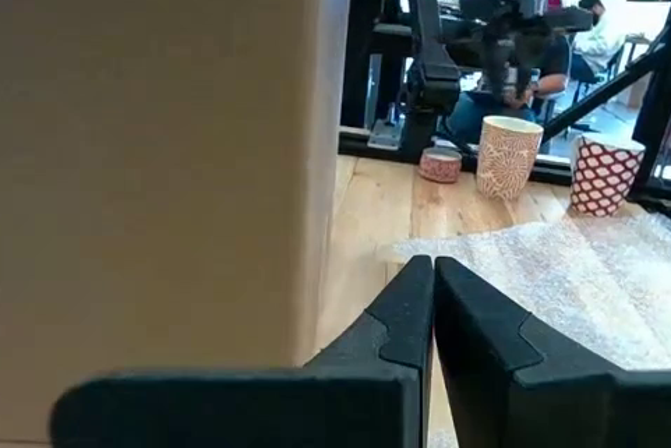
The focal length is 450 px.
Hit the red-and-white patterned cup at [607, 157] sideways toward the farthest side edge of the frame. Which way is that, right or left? left
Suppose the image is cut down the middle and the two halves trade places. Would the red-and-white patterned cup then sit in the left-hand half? yes
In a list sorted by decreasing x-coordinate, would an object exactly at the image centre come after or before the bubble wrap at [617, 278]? after
